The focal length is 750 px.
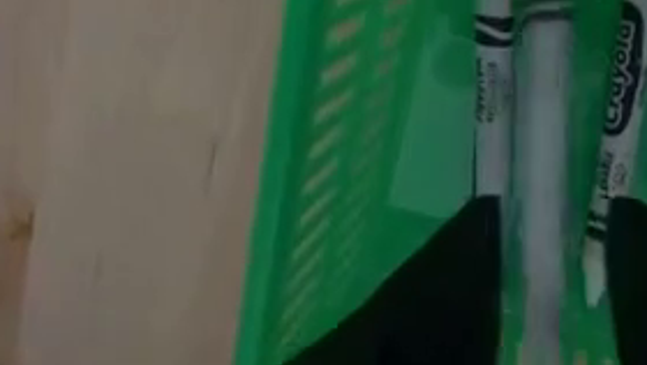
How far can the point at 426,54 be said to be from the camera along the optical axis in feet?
0.54

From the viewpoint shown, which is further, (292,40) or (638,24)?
(638,24)

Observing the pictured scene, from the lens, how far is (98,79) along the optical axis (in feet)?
0.63

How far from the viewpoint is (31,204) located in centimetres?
21.3

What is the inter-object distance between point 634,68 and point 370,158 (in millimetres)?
60

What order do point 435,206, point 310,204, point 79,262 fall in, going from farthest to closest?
point 79,262
point 435,206
point 310,204

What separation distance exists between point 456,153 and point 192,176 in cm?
6.6

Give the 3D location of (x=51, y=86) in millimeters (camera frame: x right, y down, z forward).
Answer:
(-63, -24, 196)

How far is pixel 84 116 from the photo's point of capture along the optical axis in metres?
0.20

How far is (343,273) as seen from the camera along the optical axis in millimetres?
173

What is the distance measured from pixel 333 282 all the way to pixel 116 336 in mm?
85

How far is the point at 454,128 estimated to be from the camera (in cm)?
17.2

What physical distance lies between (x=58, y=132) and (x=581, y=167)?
5.02 inches

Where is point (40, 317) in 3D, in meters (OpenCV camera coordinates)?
(-0.075, 0.036, 0.229)

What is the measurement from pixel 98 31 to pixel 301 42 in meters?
0.09

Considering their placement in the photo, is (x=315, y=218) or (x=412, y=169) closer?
(x=315, y=218)

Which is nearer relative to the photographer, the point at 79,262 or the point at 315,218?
the point at 315,218

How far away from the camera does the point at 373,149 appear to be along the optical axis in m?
0.17

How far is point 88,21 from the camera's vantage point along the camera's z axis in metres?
0.19

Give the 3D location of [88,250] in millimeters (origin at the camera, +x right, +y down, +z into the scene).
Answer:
(-59, 17, 215)

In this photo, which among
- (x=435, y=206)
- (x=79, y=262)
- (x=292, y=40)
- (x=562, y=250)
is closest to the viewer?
(x=292, y=40)

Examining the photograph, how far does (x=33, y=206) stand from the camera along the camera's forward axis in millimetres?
213

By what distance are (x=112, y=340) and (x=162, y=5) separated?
0.10 metres
